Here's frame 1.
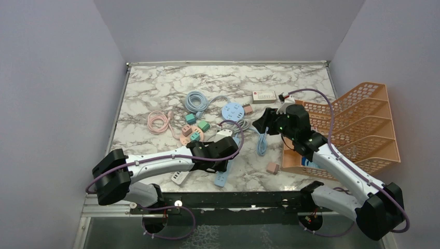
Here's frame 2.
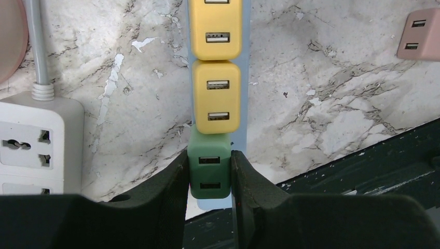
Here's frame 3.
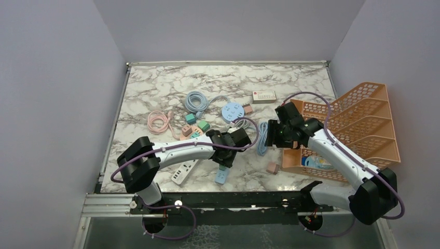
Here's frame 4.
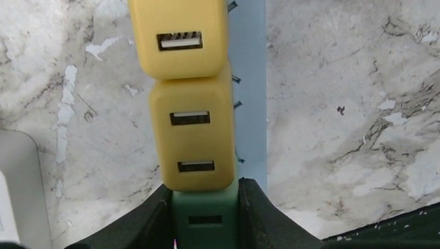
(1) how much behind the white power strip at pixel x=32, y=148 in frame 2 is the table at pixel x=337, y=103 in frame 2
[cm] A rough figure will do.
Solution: about 6 centimeters
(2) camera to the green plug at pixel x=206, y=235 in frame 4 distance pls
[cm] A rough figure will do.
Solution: about 12 centimeters
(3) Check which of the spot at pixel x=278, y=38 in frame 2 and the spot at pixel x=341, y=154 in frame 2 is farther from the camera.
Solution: the spot at pixel x=341, y=154 in frame 2
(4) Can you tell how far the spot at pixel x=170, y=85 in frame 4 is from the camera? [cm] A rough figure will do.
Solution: about 10 centimeters
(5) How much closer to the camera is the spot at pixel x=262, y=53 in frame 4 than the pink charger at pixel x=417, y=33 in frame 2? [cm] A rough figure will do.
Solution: 5 centimeters
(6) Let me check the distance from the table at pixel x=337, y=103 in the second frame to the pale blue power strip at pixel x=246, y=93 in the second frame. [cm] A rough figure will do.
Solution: about 11 centimeters
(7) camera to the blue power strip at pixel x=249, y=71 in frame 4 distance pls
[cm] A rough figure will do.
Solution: about 14 centimeters
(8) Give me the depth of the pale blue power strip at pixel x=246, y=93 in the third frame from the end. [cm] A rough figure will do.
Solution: about 17 centimeters
